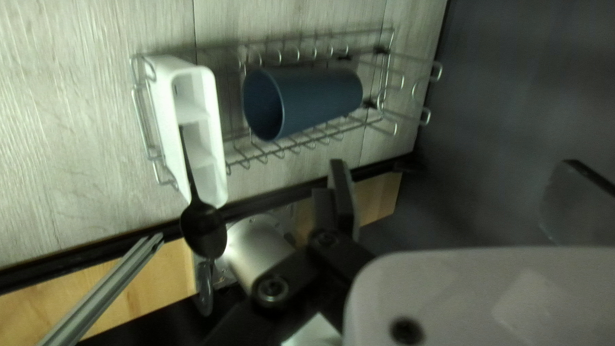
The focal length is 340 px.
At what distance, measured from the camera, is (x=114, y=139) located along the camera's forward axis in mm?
392

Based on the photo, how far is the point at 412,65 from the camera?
63.0 centimetres

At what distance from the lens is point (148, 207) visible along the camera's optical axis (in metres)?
0.451

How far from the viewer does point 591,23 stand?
0.500m

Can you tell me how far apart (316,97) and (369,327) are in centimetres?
36.8

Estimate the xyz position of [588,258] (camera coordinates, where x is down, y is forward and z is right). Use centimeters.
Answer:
(2.0, 8.2, 6.7)

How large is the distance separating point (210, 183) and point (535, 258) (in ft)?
1.106

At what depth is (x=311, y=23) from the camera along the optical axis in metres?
0.474

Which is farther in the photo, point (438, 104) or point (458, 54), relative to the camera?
point (438, 104)

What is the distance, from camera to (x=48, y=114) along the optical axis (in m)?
0.346

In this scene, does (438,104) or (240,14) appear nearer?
(240,14)

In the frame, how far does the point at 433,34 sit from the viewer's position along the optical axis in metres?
0.628

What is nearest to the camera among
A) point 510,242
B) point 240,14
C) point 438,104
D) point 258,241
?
point 240,14

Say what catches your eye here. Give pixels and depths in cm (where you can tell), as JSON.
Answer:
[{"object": "silvery wire rack", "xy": [141, 125]}, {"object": "black spoon", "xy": [204, 227], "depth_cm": 32.0}, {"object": "white plastic caddy", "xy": [216, 134], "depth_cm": 35.3}, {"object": "dark-blue cylindrical cup", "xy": [301, 101], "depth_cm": 40.2}]

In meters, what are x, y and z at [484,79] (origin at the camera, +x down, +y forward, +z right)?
(-0.168, 0.634, 0.329)

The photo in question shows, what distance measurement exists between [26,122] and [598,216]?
438mm

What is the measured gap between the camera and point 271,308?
3.73 inches

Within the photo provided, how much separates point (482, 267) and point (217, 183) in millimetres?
329
